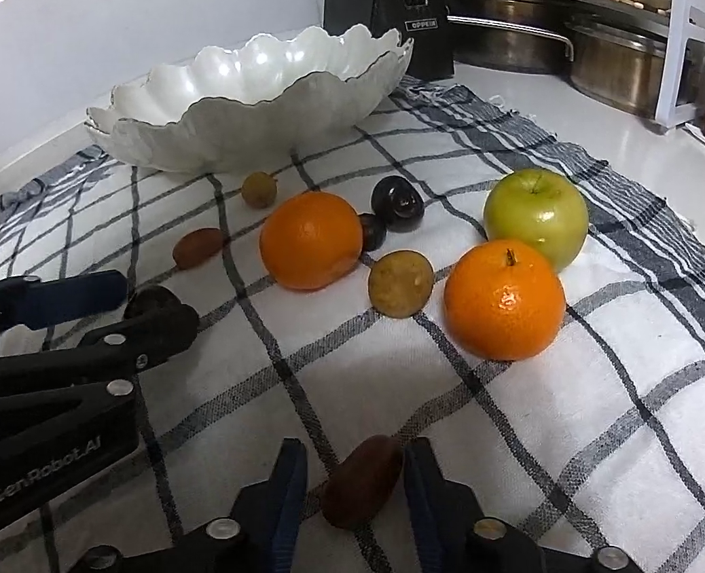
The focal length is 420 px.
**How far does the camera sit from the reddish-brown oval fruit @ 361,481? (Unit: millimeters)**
110

